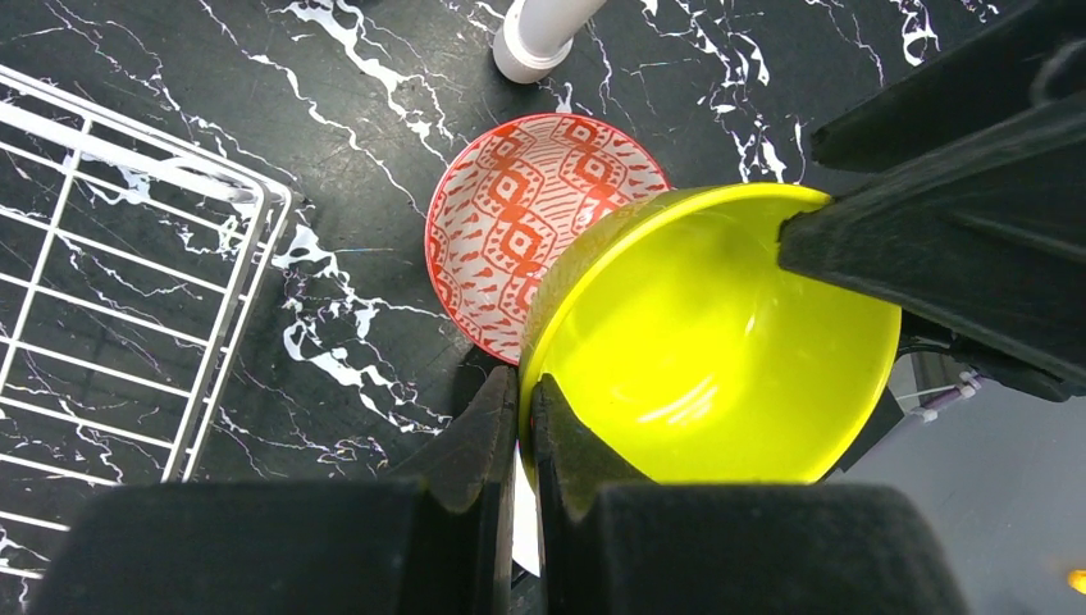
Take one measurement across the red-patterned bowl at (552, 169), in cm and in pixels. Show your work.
Real size ≈ 11.0 cm
Edge pixels: (444, 307), (605, 125)
Size in pixels = √((605 - 444)² + (307 - 125)²) = 243 px
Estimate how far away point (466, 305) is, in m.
0.268
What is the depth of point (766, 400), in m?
0.185
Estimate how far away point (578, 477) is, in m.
0.078
